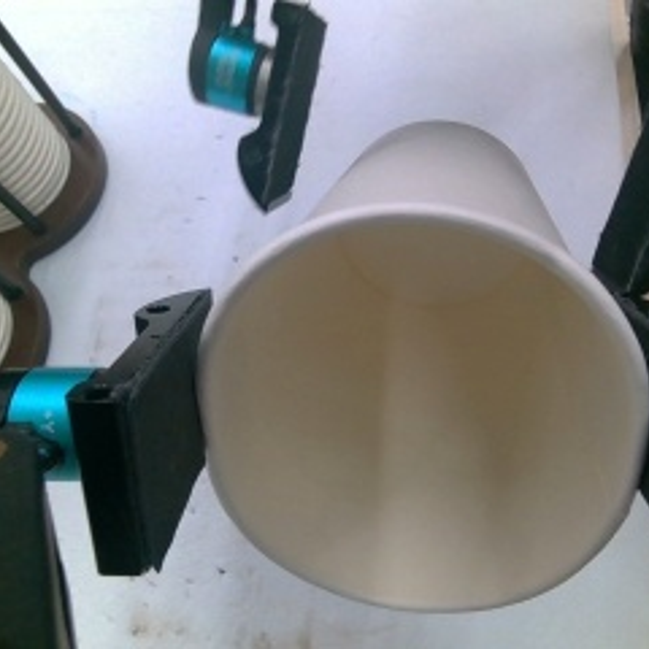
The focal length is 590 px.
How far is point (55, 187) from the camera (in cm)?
31.3
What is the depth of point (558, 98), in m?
0.324
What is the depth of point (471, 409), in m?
0.124
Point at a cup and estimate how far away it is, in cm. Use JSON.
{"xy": [425, 388], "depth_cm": 13.5}
